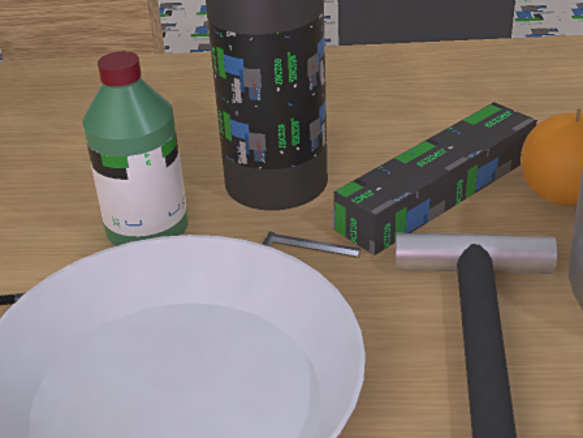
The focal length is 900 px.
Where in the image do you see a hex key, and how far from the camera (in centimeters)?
(311, 244), 69.0 centimeters

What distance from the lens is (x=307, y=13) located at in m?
0.650

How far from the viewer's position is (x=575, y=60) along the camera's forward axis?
918mm

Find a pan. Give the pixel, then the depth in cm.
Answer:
[169,386], 57.9 cm

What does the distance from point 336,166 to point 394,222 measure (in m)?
0.120

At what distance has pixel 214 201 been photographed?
751 mm

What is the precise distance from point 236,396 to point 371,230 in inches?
6.85

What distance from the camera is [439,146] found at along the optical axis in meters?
0.731

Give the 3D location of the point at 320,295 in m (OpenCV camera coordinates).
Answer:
(0.019, 0.050, 0.595)

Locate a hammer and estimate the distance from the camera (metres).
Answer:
(486, 360), 0.559 metres

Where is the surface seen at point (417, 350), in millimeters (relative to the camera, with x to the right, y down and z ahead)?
(83, 87, 604)

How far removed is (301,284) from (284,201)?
138 mm

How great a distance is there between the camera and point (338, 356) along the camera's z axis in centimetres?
56.5

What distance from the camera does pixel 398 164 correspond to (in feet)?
2.338

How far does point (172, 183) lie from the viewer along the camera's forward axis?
0.683m

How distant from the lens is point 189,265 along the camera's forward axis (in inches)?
25.22

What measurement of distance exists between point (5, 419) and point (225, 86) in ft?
0.965
